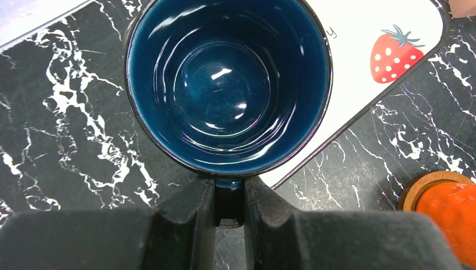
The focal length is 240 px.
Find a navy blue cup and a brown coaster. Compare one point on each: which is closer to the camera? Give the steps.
Navy blue cup: pixel (228, 64), depth ≈ 14.6 cm
Brown coaster: pixel (429, 179), depth ≈ 28.9 cm
Depths: 14.6 < 28.9
Answer: navy blue cup
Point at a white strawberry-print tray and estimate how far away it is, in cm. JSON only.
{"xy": [377, 52], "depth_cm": 31.0}
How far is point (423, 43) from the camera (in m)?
0.311
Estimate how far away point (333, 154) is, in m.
0.299
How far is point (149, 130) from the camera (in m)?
0.104
